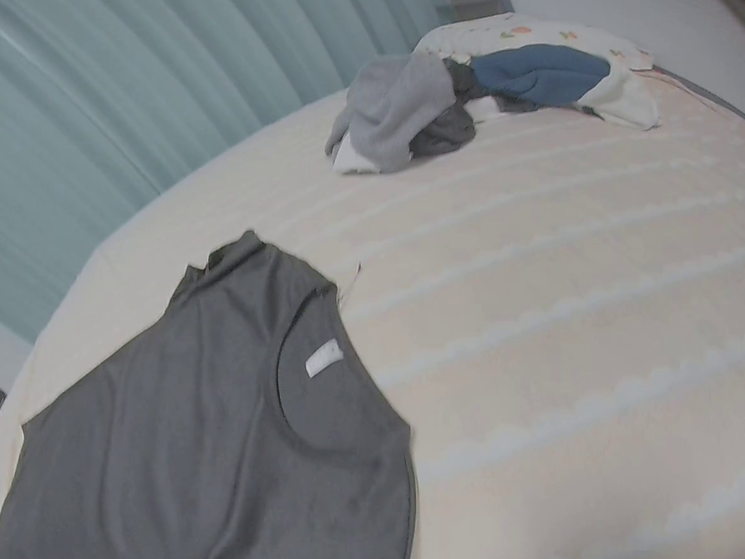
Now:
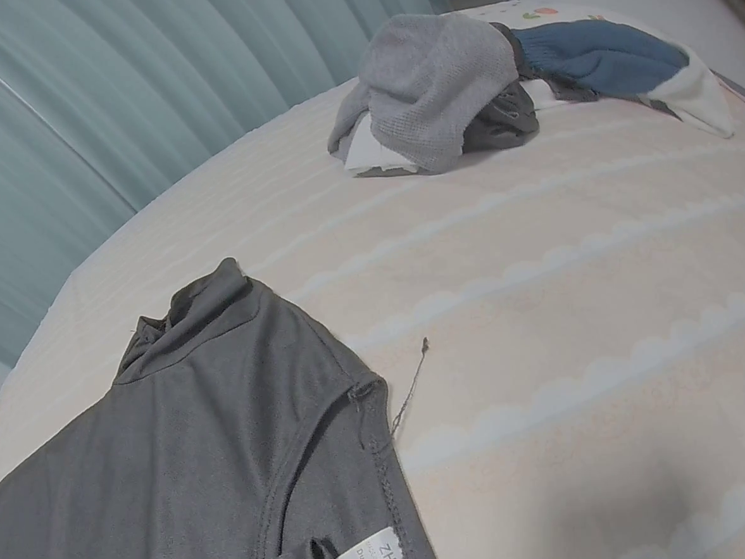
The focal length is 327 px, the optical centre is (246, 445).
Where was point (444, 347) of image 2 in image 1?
[370, 268]
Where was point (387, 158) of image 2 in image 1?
[360, 163]
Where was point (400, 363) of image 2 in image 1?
[346, 276]
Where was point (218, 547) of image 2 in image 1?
[244, 371]
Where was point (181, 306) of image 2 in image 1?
[216, 259]
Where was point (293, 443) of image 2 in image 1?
[287, 316]
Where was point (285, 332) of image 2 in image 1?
[285, 268]
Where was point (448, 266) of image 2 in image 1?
[382, 229]
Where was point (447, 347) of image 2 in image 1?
[372, 268]
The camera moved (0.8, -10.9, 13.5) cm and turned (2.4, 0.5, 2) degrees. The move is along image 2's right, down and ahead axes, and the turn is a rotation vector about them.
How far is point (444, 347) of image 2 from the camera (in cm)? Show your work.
Match in image 1: (370, 268)
Lens distortion: too large to triangulate
Estimated depth ≈ 14.8 cm
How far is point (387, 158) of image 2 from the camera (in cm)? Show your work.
Match in image 1: (360, 163)
Lens distortion: too large to triangulate
Estimated depth ≈ 22.7 cm
